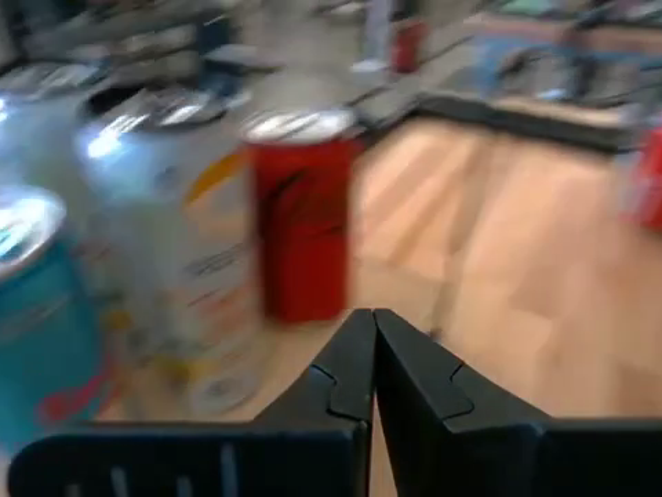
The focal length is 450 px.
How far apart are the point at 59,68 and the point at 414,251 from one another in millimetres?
318

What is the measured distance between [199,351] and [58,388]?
58 mm

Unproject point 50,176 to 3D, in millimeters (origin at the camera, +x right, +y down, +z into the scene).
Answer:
(-115, -30, 183)

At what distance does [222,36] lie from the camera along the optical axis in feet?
10.95

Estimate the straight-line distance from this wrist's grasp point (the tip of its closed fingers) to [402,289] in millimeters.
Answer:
210

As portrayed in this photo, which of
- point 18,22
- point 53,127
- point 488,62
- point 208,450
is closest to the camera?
point 208,450

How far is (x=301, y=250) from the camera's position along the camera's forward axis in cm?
24.0

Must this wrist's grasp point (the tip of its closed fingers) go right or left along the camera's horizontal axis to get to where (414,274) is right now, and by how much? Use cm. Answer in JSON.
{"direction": "right", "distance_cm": 6.4}

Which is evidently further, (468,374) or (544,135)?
(544,135)

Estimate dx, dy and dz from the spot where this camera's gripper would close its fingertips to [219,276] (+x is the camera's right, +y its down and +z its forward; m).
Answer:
(-0.056, -0.009, 0.072)

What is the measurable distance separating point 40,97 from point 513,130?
0.64 meters

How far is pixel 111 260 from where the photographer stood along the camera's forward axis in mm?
214

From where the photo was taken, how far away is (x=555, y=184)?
544mm

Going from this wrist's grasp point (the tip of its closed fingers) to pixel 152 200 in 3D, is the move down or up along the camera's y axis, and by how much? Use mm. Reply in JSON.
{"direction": "up", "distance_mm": 36}

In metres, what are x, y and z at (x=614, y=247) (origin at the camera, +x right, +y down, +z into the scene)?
(0.281, -0.001, 0.438)

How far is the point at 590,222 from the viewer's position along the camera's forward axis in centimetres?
47.3

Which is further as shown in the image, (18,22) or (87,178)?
(18,22)

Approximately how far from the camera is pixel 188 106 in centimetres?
15.7

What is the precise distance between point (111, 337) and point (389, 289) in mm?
178

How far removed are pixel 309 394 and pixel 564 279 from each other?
1.296ft

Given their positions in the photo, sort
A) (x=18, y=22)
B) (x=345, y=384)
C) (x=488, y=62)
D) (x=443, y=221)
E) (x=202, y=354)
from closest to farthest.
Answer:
(x=345, y=384)
(x=202, y=354)
(x=443, y=221)
(x=488, y=62)
(x=18, y=22)

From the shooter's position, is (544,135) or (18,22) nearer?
(544,135)

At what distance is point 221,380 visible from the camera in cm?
21.5

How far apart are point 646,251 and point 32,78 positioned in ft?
1.65

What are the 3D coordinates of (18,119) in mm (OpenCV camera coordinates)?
(-119, -49, 170)

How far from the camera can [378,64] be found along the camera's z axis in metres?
4.26

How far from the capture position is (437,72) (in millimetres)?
4065
